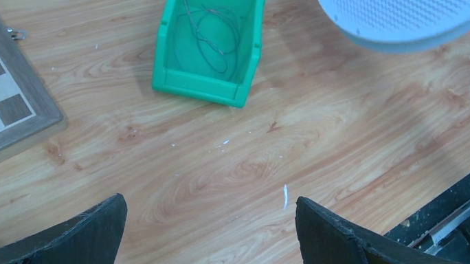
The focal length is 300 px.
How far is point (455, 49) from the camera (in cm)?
55.6
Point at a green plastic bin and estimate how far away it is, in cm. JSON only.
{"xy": [209, 79], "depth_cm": 36.7}
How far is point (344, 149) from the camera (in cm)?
43.5
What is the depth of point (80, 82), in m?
0.38
